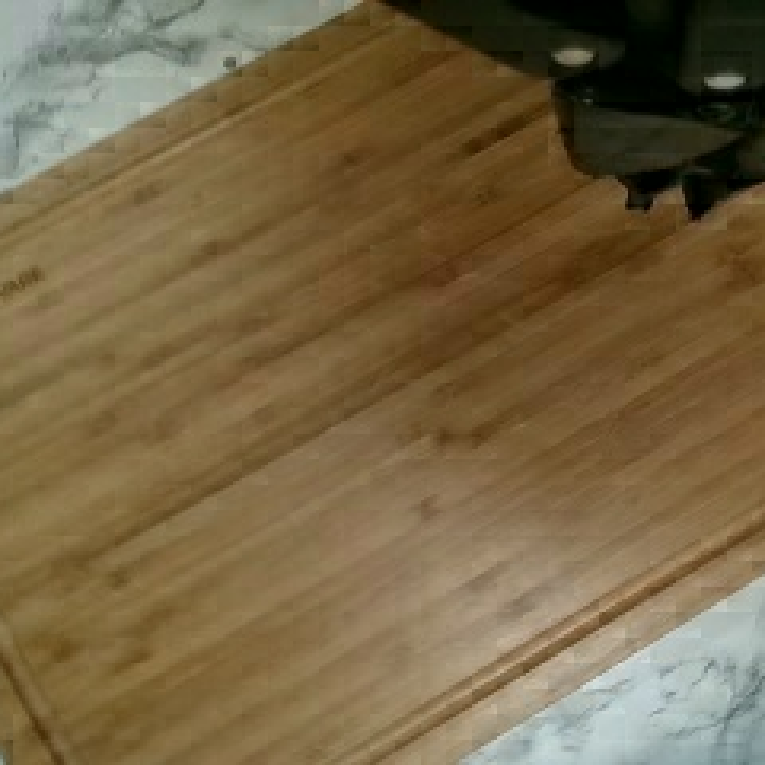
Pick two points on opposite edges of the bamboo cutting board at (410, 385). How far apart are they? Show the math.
Actual size ~ 29.3 cm
Edge pixels: (247, 70), (569, 690)
Size in the image = sqrt((569 - 247)**2 + (690 - 70)**2) = 699 px
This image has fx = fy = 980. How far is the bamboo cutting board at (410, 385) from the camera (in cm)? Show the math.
Depth = focal length * actual size / size in the image = 980 * 29.3 / 699 = 41.1 cm
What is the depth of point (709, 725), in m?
0.386
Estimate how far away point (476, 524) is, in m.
0.389
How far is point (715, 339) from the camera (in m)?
0.404
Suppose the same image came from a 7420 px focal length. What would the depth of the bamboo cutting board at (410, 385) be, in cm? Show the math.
Depth = focal length * actual size / size in the image = 7420 * 29.3 / 699 = 311.0 cm
